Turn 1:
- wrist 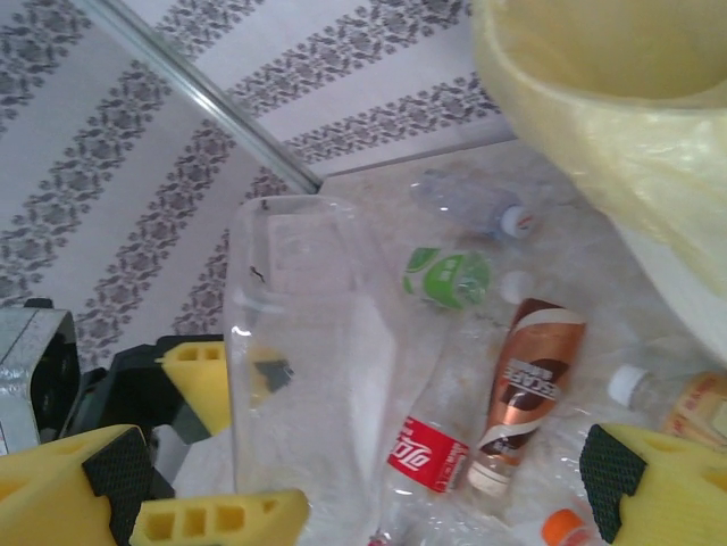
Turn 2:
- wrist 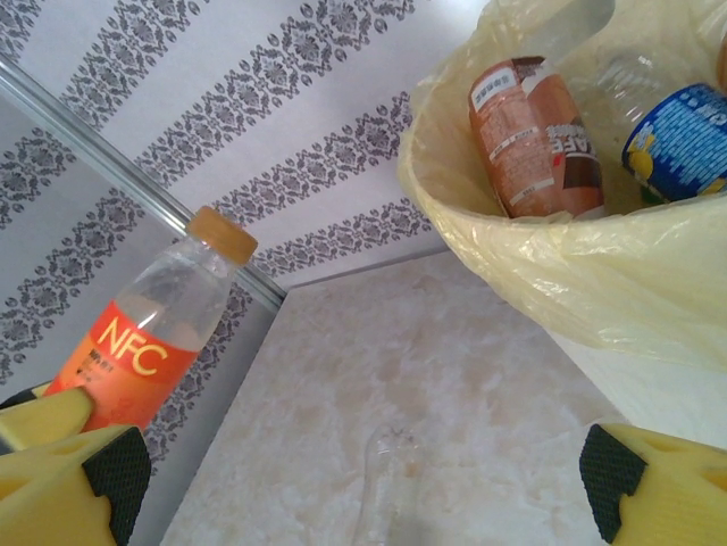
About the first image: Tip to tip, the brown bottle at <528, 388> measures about 165 mm.
